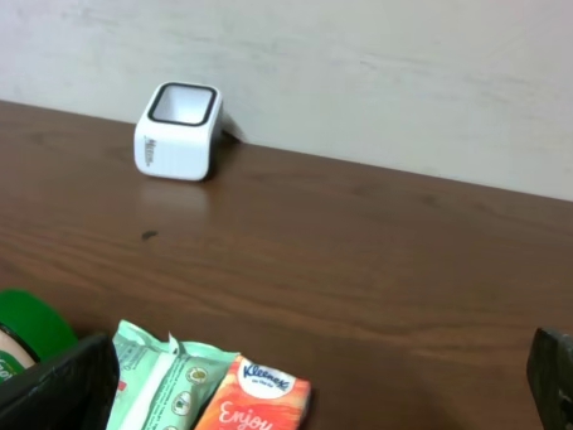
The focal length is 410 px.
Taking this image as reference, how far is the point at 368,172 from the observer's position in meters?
0.582

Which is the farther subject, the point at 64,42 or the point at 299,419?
the point at 64,42

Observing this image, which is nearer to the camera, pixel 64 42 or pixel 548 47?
pixel 548 47

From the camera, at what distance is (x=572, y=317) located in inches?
13.94

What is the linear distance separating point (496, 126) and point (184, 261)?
1.422 ft

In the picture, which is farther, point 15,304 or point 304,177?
point 304,177

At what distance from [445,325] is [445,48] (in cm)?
34.9

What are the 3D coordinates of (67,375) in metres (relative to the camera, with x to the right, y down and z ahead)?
(-0.042, 0.031, 0.080)

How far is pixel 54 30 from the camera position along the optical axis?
0.601 meters

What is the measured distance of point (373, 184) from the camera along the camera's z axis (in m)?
0.547

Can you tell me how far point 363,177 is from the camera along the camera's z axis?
56.4cm

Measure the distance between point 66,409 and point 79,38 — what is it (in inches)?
25.29

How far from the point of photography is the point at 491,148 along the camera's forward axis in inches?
21.35

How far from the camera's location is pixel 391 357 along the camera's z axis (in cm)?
30.2

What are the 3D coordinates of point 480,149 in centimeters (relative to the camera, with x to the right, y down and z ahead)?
(26.9, -9.1, 54.7)

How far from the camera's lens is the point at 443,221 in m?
0.481

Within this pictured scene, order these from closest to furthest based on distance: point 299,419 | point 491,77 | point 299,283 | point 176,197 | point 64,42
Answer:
point 299,419 → point 299,283 → point 176,197 → point 491,77 → point 64,42

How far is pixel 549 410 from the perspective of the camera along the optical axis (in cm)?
8.3

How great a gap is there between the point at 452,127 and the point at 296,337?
38.1 centimetres

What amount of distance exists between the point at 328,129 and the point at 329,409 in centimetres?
40.6

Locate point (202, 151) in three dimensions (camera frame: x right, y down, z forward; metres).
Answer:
(-0.097, -0.073, 0.483)

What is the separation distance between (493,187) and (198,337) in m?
0.469

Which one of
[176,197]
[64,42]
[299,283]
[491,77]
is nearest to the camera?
[299,283]
